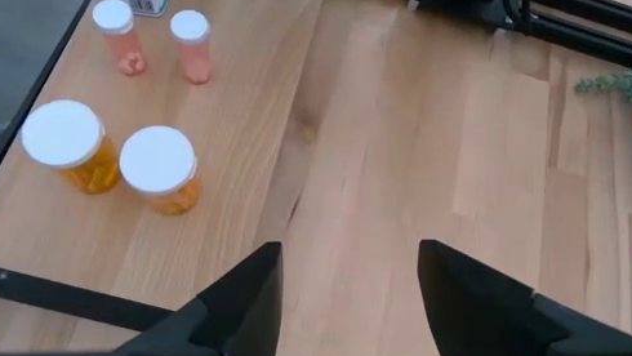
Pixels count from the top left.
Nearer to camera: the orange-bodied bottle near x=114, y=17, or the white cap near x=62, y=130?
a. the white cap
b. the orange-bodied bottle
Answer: a. the white cap
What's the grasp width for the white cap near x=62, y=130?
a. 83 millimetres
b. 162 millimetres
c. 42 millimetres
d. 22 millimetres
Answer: c. 42 millimetres
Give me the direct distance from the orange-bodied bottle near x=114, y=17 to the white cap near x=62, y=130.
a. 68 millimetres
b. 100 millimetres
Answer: b. 100 millimetres
